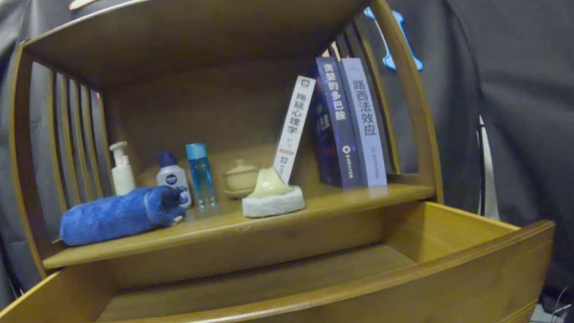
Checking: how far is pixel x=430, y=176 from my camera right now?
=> 364mm
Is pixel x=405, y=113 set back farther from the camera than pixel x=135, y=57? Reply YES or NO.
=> YES
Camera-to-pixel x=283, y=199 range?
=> 317mm
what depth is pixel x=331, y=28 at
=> 543mm
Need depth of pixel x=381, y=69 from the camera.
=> 829mm
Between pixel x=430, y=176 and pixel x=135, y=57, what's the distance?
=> 565mm
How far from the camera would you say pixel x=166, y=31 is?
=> 437mm
